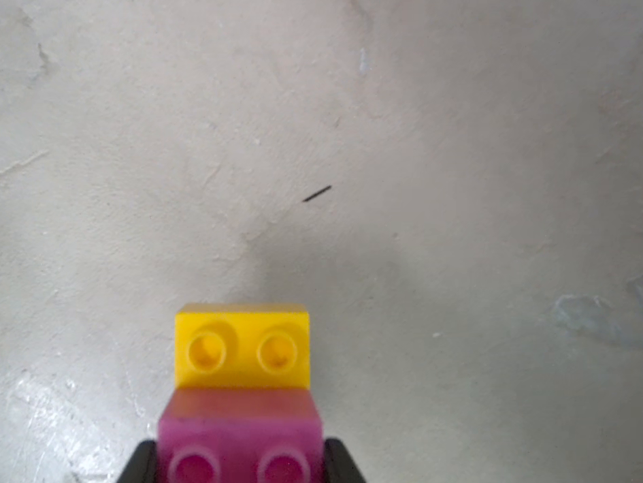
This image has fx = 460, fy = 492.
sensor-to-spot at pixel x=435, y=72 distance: 180 mm
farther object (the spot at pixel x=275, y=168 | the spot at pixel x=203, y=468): The spot at pixel x=275, y=168
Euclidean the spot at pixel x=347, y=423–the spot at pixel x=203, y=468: 93 mm
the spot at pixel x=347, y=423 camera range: 172 mm
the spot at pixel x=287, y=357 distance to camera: 109 mm
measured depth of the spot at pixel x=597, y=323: 186 mm
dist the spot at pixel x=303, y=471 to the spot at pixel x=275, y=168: 105 mm
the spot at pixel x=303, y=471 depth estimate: 87 mm
